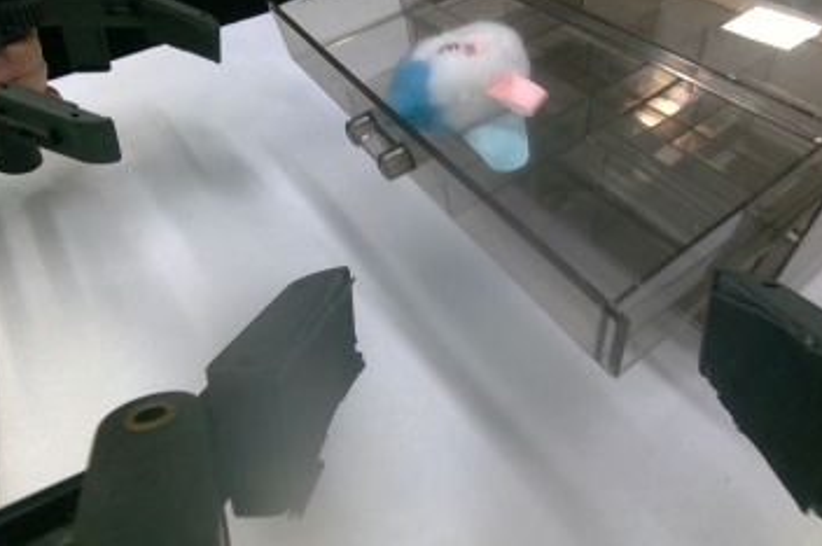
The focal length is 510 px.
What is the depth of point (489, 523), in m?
0.177
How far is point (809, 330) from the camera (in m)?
0.073
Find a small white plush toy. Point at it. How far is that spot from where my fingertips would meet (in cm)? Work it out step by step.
Where the fingertips would meet: at (522, 295), depth ≈ 11.2 cm
Small white plush toy: at (463, 92), depth ≈ 17.5 cm
Forward = object depth - fingertip depth = 17.5 - 11.2 = 6.3 cm
Right of the fingertips ≈ -1.5 cm
Down from the fingertips ≈ -6.6 cm
Distance = √(forward² + right² + down²) = √(6.3² + (-1.5)² + (-6.6)²) = 9.2 cm
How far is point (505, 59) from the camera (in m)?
0.176
